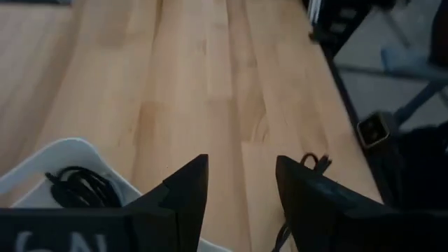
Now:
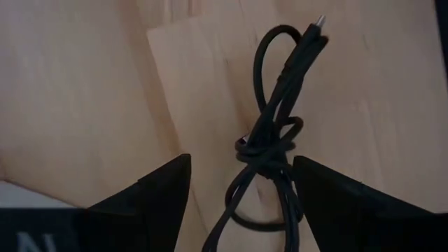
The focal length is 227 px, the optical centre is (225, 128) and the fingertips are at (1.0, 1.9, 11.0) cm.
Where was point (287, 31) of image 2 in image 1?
[312, 155]
